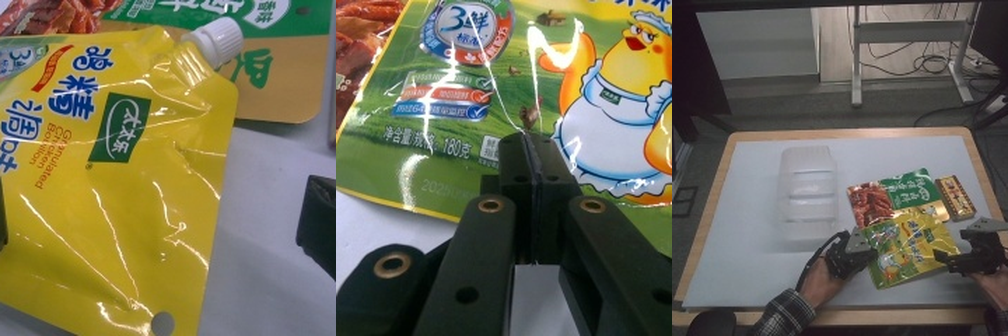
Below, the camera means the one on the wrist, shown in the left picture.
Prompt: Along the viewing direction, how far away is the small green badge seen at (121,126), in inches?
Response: 5.2 in

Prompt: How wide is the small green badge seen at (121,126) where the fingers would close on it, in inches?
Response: 0.7 in

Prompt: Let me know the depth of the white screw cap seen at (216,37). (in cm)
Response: 14.9 cm

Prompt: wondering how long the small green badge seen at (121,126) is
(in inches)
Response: 1.2 in

